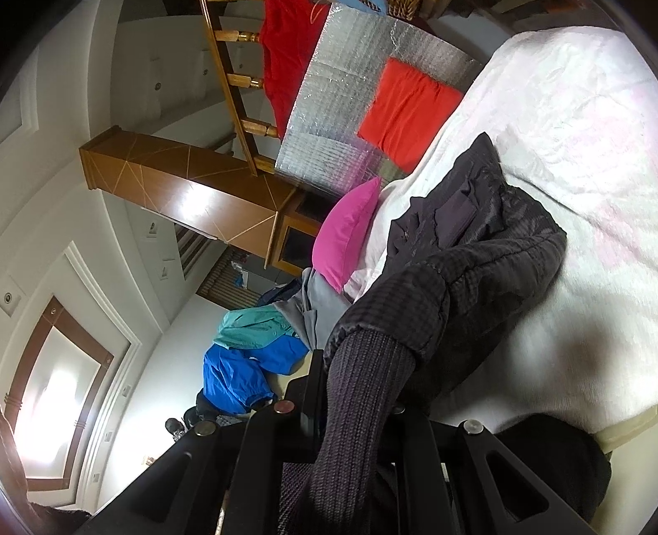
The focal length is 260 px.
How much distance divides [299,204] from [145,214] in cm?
241.1

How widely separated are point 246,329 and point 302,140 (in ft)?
3.020

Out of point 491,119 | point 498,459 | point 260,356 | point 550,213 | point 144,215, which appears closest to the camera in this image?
point 498,459

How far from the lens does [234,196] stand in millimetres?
1228

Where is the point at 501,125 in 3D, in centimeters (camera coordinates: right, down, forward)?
(29.2, -25.4, 32.1)

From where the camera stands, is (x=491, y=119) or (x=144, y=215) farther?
(x=144, y=215)

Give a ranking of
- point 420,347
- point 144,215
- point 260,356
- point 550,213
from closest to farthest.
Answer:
1. point 420,347
2. point 550,213
3. point 260,356
4. point 144,215

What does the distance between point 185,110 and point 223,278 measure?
3.287m

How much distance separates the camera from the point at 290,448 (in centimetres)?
6.4

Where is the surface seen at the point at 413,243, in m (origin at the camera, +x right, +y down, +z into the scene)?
(0.150, -0.044, 0.441)

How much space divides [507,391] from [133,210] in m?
3.265

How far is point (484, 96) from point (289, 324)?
1.071 meters

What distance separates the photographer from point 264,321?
1115mm

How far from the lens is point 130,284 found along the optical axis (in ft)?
8.881

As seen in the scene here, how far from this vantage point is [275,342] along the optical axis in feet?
3.433

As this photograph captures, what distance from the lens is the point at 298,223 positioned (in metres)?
1.252

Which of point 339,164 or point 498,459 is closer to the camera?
point 498,459

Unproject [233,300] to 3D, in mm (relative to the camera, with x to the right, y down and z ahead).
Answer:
(-1817, 606, 4623)

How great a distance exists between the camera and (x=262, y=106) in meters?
3.573

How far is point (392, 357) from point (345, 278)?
77.1cm

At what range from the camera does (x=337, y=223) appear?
0.841 m

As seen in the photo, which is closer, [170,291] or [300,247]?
[300,247]

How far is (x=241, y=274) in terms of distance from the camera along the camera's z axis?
4877 mm
